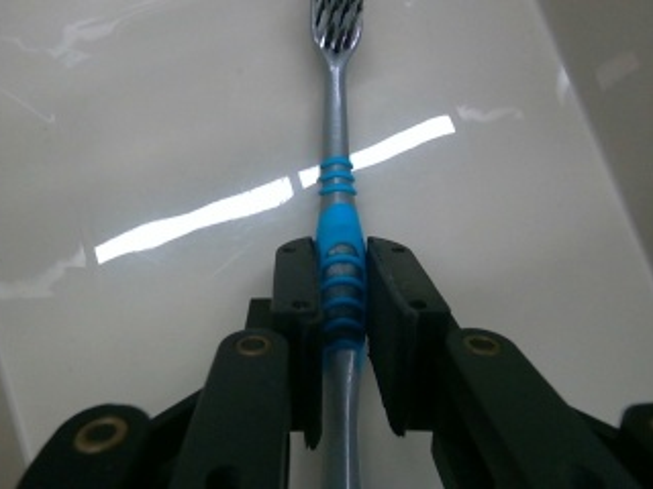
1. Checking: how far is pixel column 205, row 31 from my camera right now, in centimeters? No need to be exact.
12
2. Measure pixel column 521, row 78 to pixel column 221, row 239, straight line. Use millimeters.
97
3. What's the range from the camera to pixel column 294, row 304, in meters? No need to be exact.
0.07
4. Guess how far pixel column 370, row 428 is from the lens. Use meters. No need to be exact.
0.11
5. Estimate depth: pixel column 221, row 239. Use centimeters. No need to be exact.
12
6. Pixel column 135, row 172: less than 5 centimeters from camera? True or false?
false
